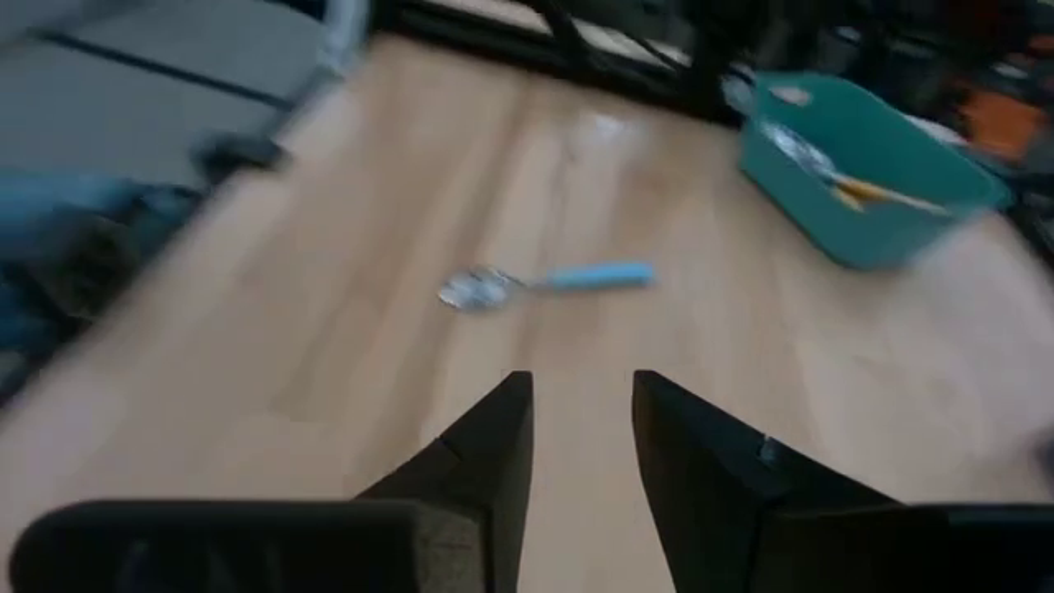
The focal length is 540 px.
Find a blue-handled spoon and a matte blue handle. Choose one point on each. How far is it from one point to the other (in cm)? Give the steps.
Blue-handled spoon: pixel (481, 287), depth ≈ 35.4 cm
Matte blue handle: pixel (616, 274), depth ≈ 38.3 cm
Gap in the image plane ≈ 9.4 cm
Depth gap = 38.3 - 35.4 = 2.9 cm
Straight-line distance = sqrt(gap in the image plane^2 + depth gap^2) = sqrt(9.4^2 + 2.9^2) = 9.8 cm
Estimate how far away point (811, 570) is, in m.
0.05
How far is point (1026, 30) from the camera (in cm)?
250.1
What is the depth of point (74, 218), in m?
0.26
